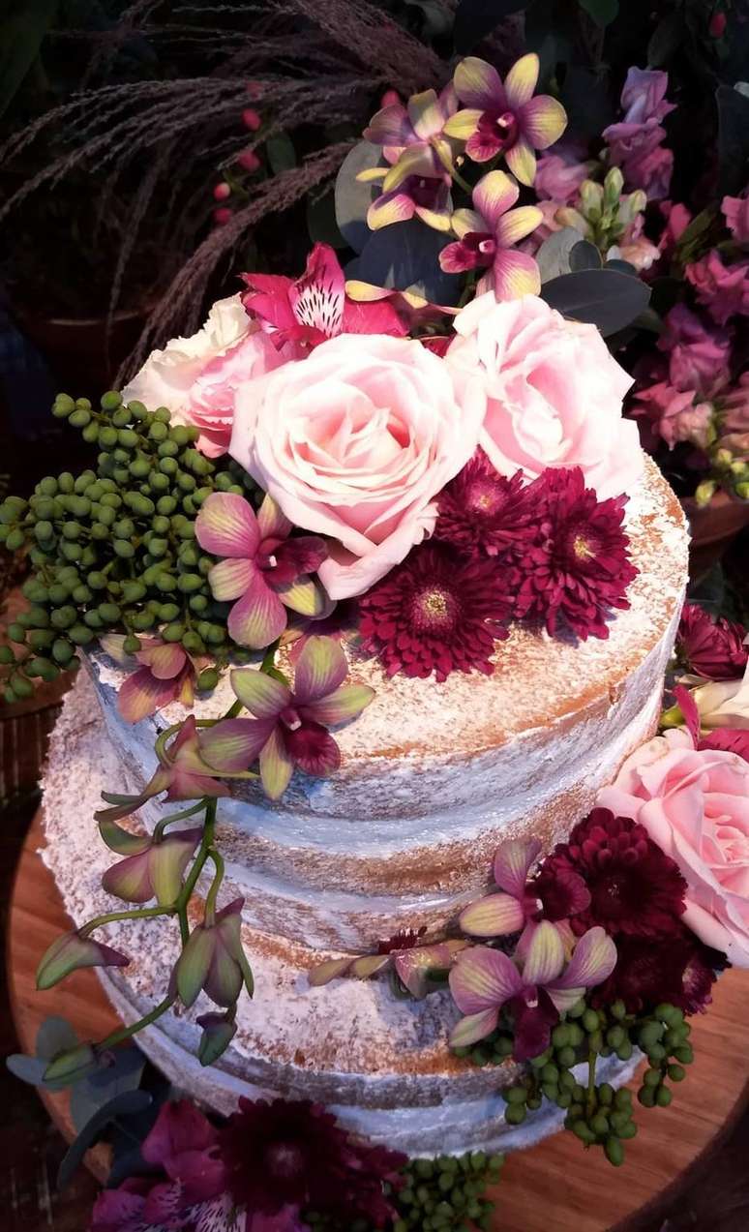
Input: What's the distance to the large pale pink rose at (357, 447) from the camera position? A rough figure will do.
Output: 388mm
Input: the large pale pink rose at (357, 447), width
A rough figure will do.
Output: 76mm
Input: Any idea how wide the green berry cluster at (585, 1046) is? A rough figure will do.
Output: 79mm
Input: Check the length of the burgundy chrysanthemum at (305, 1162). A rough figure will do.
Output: 64mm
